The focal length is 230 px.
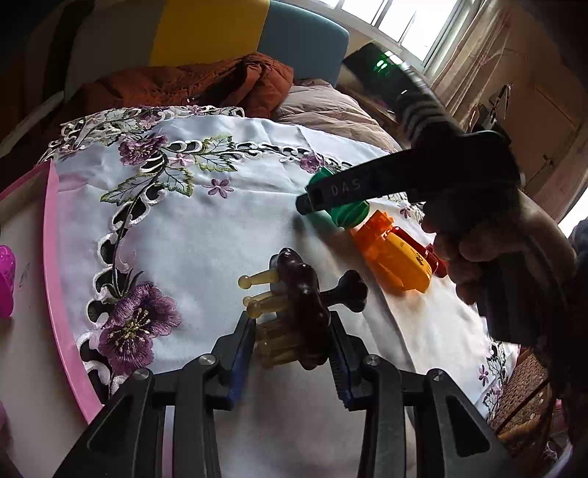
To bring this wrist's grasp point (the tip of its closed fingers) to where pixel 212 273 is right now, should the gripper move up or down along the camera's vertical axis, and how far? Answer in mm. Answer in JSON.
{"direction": "up", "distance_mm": 24}

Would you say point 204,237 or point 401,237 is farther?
point 401,237

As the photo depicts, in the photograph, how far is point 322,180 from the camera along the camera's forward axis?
12.6 centimetres

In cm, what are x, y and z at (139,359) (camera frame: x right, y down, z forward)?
(-8.3, 5.7, 9.5)

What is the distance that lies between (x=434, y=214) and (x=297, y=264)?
0.09m

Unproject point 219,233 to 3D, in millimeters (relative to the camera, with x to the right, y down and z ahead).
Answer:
(-53, -18, 166)

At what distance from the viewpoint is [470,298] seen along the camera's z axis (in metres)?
0.11

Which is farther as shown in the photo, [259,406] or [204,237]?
[204,237]

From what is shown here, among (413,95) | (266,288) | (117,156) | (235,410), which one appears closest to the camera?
(413,95)

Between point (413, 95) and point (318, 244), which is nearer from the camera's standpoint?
point (413, 95)

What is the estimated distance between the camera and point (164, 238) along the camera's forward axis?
145 mm

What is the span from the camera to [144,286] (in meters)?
0.12

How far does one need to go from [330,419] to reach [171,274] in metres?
0.14

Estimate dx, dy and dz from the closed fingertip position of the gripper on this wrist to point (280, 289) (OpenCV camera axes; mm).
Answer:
(-4, -19, -21)

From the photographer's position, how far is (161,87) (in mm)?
394

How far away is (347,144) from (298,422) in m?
0.42

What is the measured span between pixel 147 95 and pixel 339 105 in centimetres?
49.9

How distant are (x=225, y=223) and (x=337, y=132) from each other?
0.44m

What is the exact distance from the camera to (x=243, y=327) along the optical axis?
101 millimetres

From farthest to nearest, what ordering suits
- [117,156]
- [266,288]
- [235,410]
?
[117,156] > [266,288] > [235,410]

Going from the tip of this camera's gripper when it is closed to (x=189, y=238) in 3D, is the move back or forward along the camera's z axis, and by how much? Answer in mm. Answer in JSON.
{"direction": "forward", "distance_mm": 23}

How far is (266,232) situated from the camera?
184 mm

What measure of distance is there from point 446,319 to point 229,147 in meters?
0.32

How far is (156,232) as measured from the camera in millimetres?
145

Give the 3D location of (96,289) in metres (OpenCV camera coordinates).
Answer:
(-0.130, 0.022, 0.110)

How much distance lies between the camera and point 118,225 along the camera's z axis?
141mm

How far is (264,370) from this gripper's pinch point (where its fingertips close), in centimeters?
3.6
